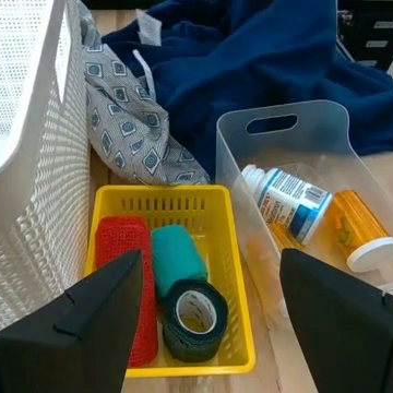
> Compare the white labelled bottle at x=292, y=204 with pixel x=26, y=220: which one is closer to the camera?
pixel x=26, y=220
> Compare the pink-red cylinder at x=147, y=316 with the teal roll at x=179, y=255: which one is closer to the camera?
the pink-red cylinder
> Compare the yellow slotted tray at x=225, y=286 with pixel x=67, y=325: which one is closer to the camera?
pixel x=67, y=325
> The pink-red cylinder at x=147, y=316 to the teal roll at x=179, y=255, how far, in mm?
57 mm
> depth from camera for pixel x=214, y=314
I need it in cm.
24.6 cm
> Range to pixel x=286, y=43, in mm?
390 mm
